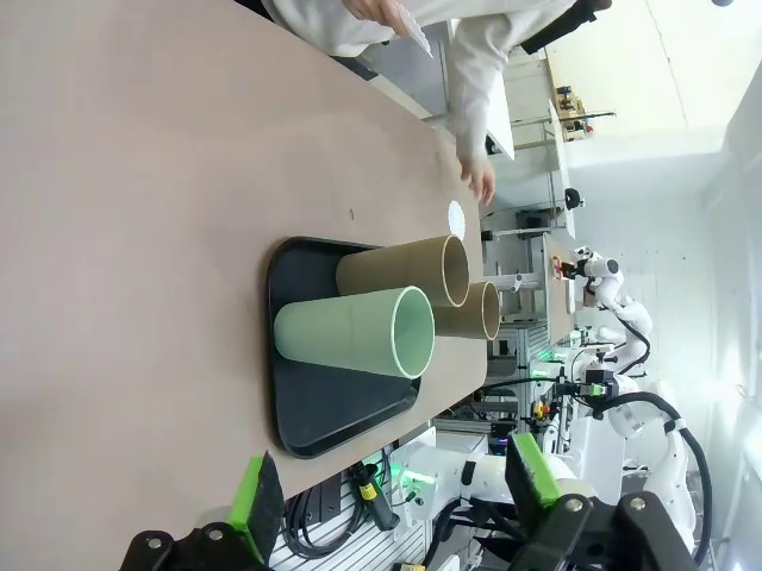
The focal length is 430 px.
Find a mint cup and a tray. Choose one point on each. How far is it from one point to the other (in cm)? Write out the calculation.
Mint cup: at (353, 330), depth ≈ 39.4 cm
Tray: at (310, 403), depth ≈ 50.4 cm
Gap across the image ≈ 11.7 cm
Depth gap = 50.4 - 39.4 = 11.0 cm
Total distance = √(gap across the image² + depth gap²) = √(11.7² + 11.0²) = 16.1 cm
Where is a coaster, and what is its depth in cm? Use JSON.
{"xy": [455, 218], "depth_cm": 95.0}
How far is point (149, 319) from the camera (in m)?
0.34
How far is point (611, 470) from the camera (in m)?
2.02
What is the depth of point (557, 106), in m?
3.98
